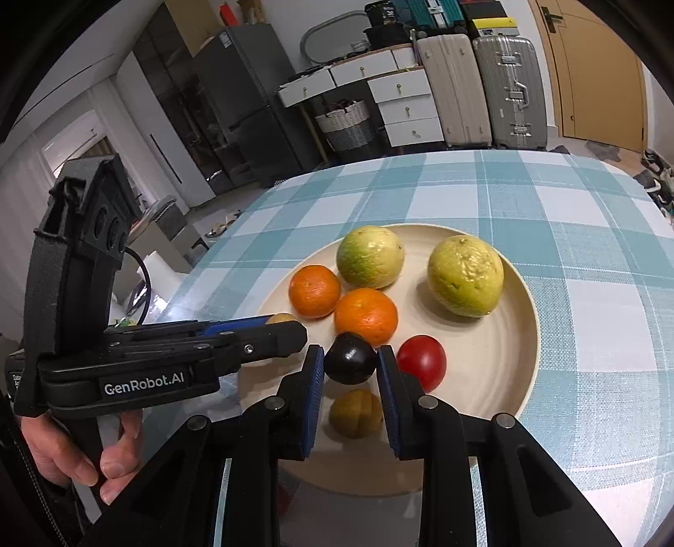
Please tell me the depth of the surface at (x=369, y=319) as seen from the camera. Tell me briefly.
Around 157 mm.
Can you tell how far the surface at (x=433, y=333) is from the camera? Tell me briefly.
That's 167 mm.
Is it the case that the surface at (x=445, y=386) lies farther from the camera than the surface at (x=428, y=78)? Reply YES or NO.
NO
